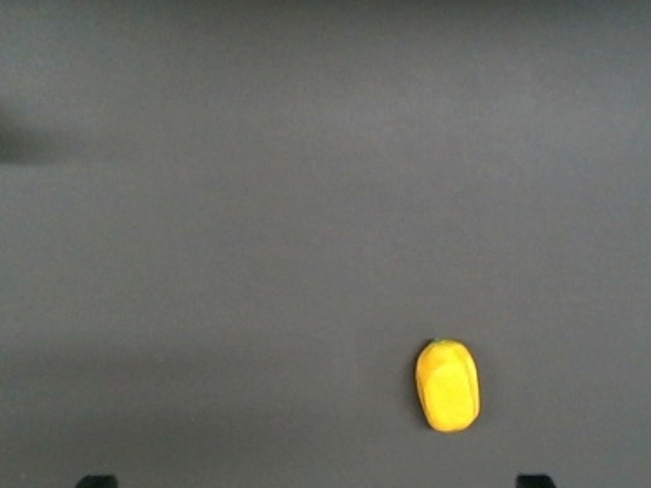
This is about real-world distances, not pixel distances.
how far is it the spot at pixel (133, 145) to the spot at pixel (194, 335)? About 6.6 in, straight-line.
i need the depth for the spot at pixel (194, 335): Depth: 22.9 in.
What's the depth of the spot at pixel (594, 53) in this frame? Roughly 21.9 in from the viewpoint.
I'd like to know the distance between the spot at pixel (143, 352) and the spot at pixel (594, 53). Around 18.1 in, point to point.
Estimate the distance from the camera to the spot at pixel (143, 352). 23.0 in.
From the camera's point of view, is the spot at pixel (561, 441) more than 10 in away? yes
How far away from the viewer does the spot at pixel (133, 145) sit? Roughly 22.2 in from the viewpoint.
